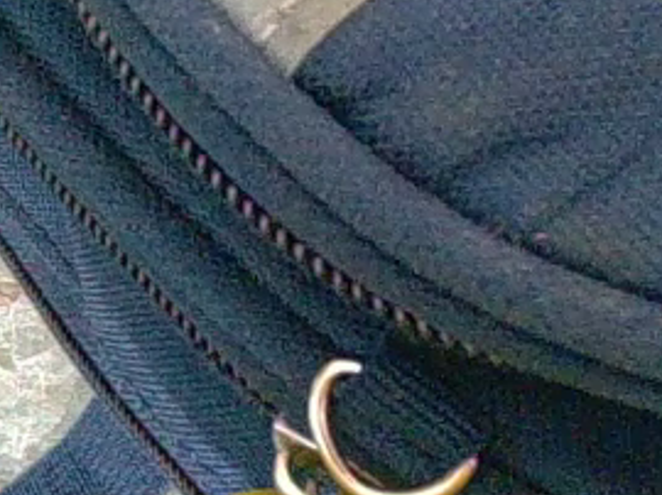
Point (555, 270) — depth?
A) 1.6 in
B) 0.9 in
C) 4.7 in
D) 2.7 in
D
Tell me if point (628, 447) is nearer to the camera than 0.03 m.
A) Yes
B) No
B
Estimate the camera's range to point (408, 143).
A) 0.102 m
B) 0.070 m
B
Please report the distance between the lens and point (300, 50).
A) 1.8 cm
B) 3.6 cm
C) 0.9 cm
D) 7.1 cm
D
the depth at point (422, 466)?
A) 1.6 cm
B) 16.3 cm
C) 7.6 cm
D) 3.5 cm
C
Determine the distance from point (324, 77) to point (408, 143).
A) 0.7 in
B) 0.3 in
B
